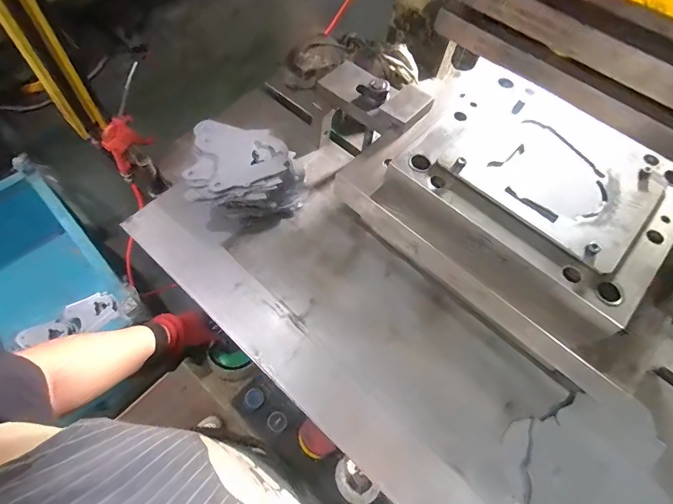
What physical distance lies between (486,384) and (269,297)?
0.345 meters

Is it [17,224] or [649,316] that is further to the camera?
[17,224]

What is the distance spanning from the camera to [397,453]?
0.545m

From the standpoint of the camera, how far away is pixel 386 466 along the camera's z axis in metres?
0.537

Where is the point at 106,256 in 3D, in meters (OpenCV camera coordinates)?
(-0.955, 0.019, 1.561)

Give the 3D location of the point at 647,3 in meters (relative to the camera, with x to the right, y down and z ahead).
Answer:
(0.138, -0.111, 0.185)

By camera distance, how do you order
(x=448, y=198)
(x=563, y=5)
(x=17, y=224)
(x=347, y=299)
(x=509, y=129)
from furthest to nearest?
(x=17, y=224) > (x=347, y=299) > (x=509, y=129) > (x=448, y=198) > (x=563, y=5)

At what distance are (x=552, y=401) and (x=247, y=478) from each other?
1.553ft

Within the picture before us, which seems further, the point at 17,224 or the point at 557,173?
the point at 17,224

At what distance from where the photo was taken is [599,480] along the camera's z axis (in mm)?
553

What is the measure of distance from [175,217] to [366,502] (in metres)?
0.537

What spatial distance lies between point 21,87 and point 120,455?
2.558 metres

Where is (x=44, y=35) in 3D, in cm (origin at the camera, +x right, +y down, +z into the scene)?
(-46.1, -34.2, 58.1)

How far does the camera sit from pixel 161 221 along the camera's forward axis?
66.2cm

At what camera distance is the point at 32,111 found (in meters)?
2.011

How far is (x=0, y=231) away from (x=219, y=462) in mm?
1528

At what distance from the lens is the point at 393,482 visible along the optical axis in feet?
1.735

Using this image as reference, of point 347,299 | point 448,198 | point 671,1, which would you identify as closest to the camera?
point 671,1

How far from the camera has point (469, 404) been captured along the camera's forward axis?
57.1 centimetres

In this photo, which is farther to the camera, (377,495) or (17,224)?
(17,224)

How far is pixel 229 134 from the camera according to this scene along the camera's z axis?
627 millimetres

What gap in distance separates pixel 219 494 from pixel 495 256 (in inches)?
15.39

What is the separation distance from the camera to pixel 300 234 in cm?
68.3
